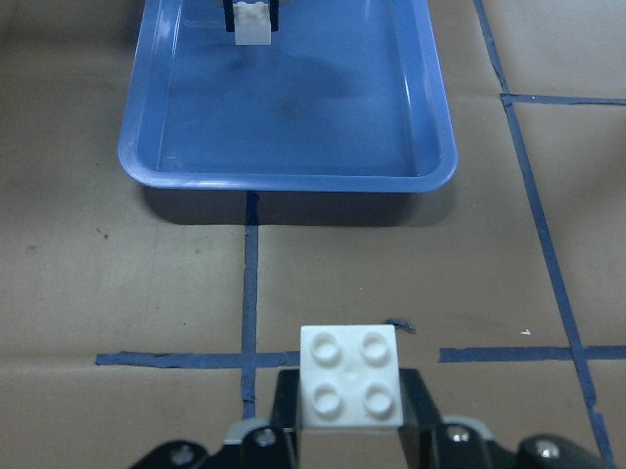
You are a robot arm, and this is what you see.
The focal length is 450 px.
How much distance separates the camera from pixel (12, 258)?
A. 704 mm B. 332 mm
B.
How much distance separates the camera from pixel (216, 49)?
A. 248 mm B. 434 mm
B.
How much distance separates the camera from pixel (371, 274)?
A. 347 mm B. 1484 mm C. 717 mm
A.
How much distance separates the camera from pixel (556, 300)?
A. 600 mm B. 349 mm
B.
How much distance separates the camera from pixel (561, 249)?
A. 369 mm B. 1435 mm C. 2829 mm D. 728 mm
A.
How much distance separates the camera from pixel (53, 447)?
A. 159 mm B. 90 mm C. 282 mm
C.
At what distance from the camera does pixel (600, 292) appear?
A. 207 mm B. 1040 mm C. 608 mm D. 355 mm
D.
Distance of pixel (216, 49) relative to pixel (12, 258)?
A. 254 mm B. 556 mm C. 116 mm D. 1215 mm
A.
